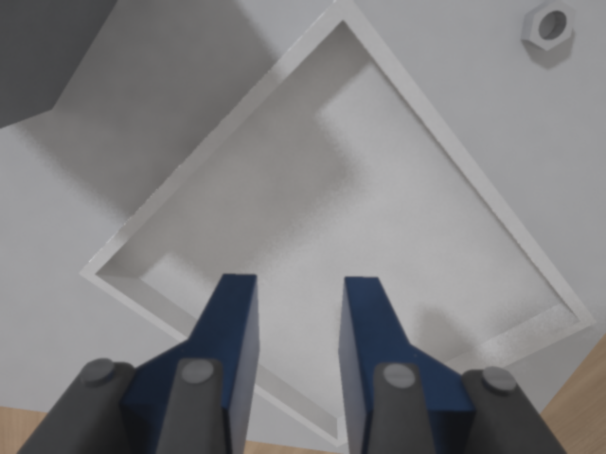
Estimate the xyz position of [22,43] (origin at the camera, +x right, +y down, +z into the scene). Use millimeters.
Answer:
(-56, -37, 75)

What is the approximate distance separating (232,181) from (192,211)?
18 millimetres

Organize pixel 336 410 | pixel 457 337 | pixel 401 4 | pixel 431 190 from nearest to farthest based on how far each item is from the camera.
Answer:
1. pixel 401 4
2. pixel 431 190
3. pixel 457 337
4. pixel 336 410

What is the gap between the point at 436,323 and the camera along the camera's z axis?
0.143m

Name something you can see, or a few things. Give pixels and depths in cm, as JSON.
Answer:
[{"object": "tray", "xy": [335, 217], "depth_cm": 12.2}, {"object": "nut", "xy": [559, 28], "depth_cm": 9.3}]

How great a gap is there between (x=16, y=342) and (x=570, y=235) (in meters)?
0.221

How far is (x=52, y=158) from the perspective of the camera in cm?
11.9

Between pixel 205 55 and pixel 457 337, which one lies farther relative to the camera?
pixel 457 337

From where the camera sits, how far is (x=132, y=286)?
0.437ft

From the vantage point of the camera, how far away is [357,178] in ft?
0.377

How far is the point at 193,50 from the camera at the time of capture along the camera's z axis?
101mm

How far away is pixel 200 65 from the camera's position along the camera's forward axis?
10.3 cm

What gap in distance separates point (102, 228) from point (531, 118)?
5.54 inches

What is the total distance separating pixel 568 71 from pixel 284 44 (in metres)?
0.076

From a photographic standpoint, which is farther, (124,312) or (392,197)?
(124,312)

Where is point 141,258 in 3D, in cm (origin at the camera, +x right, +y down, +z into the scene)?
(-5.7, 1.1, 13.3)

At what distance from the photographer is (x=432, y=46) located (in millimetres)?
99

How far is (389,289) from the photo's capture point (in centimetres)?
13.6
